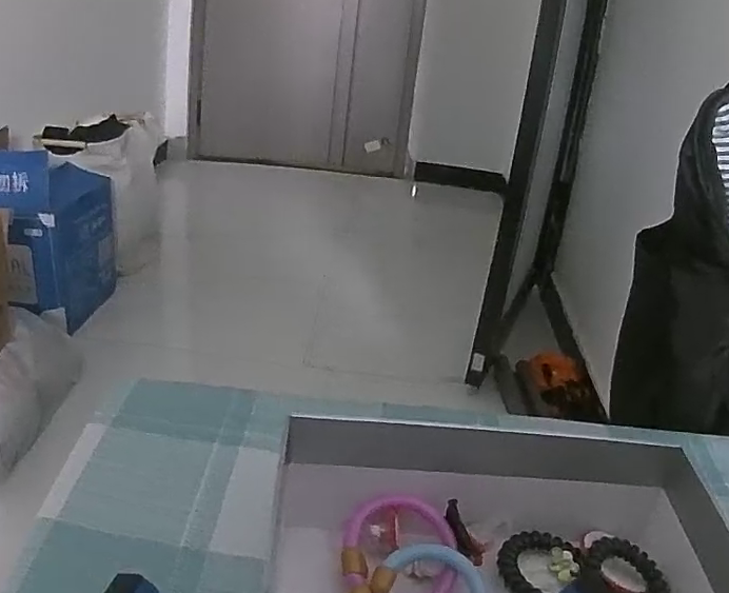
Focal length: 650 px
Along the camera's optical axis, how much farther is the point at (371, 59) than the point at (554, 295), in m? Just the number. 0.81
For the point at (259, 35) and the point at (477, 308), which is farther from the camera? point at (259, 35)
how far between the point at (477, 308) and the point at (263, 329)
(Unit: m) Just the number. 0.51
